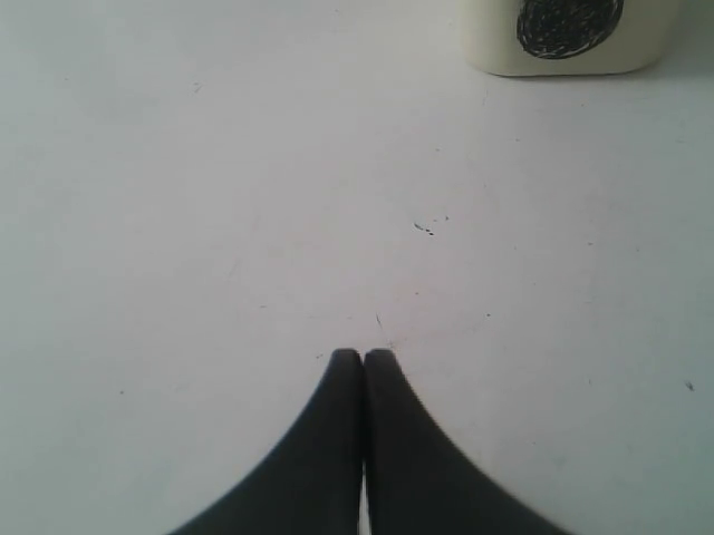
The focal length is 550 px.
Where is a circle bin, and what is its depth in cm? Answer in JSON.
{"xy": [569, 37], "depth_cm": 38.7}
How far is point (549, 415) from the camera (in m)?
0.236
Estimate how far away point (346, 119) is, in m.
0.414
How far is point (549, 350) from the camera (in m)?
0.259
